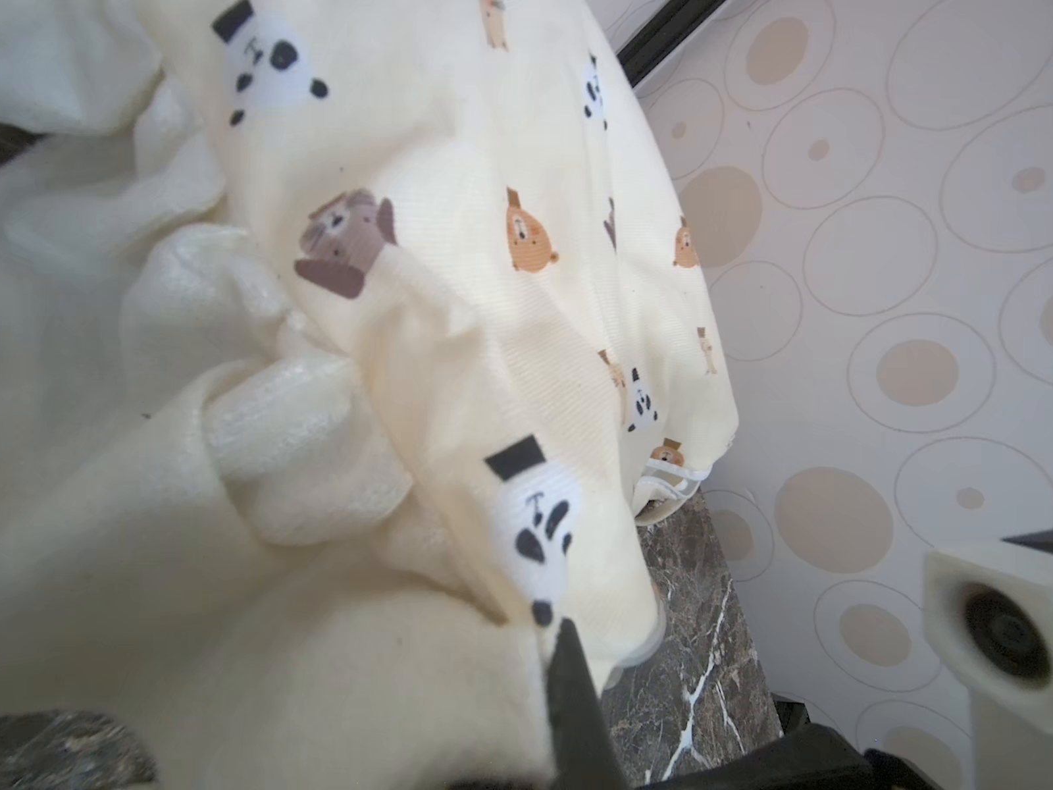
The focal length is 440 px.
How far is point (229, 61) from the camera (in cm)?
13.0
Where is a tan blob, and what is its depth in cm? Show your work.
Pixel: (835, 522)
Edge pixels: (811, 564), (856, 475)
Size in pixels = sqrt((856 - 811)**2 + (564 - 475)**2) = 100 px
Actual size ~ 10.3 cm
Distance = focal length * actual size / size in pixels = 440 * 10.3 / 100 = 45.3 cm
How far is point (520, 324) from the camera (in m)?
0.13
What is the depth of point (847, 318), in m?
0.44
